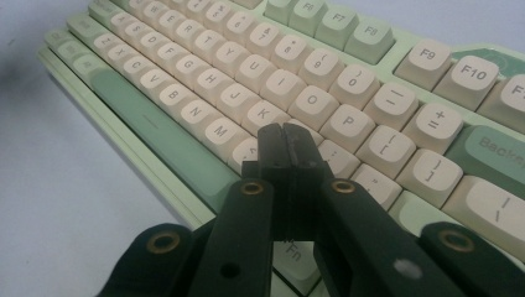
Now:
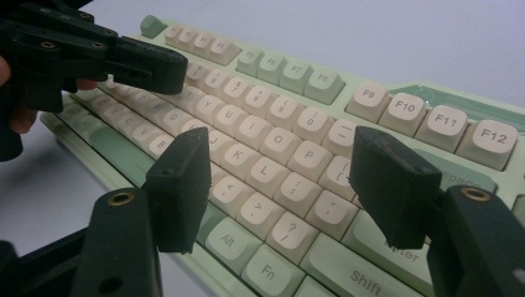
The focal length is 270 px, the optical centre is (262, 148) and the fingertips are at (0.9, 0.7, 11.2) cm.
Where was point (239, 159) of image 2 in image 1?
[264, 119]
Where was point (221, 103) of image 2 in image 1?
[244, 52]
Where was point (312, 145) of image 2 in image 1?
[353, 110]
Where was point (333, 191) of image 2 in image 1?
[374, 166]
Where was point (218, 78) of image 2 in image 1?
[243, 22]
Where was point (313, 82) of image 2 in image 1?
[359, 35]
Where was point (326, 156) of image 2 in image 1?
[369, 125]
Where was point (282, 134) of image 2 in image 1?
[318, 94]
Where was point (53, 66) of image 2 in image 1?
out of view
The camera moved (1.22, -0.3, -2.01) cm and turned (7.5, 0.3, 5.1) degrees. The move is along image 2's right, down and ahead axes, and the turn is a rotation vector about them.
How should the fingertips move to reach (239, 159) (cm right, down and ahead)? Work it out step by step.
In image 1: (264, 119)
Lens distortion: small
Without the rotation = (264, 119) rotated by (-7.5, -0.3, -5.1) degrees = (262, 154)
Disparity in x = 262 − 239 = 23 px
Pixels from centre = 262 − 262 = 0 px
Depth = (focal length × move right − pixels from centre × move ahead) / disparity = (270 × 1.22 − 0 × (-2.01)) / 23 = (329.4 − 0) / 23 = 329.4 / 23 = 14.3 cm
Right of the camera = (x − centre x) × depth / focal length = (239 − 262) × 14.3 / 270 = -1.2 cm
Down from the camera = (y − centre y) × depth / focal length = (159 − 148) × 14.3 / 270 = 0.6 cm
From the fingertips = (right, down, depth) − fingertips = (-1.2, 0.6, 14.3) − (0.9, 0.7, 11.2) = (-2.1, -0.1, 3.1) cm
Would the fingertips close on that exact spot? no
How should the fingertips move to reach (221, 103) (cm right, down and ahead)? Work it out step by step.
In image 1: (244, 52)
Lens distortion: small
Without the rotation = (244, 52) rotated by (-7.5, -0.3, -5.1) degrees = (237, 92)
Disparity in x = 237 − 221 = 16 px
Pixels from centre = 237 − 262 = -25 px
Depth = (focal length × move right − pixels from centre × move ahead) / disparity = (270 × 1.22 − (-25) × (-2.01)) / 16 = (329.4 − 50.25) / 16 = 279.15 / 16 = 17.4 cm
Right of the camera = (x − centre x) × depth / focal length = (221 − 262) × 17.4 / 270 = -2.6 cm
Down from the camera = (y − centre y) × depth / focal length = (103 − 148) × 17.4 / 270 = -2.9 cm
From the fingertips = (right, down, depth) − fingertips = (-2.6, -2.9, 17.4) − (0.9, 0.7, 11.2) = (-3.5, -3.6, 6.2) cm
Would the fingertips close on that exact spot? no
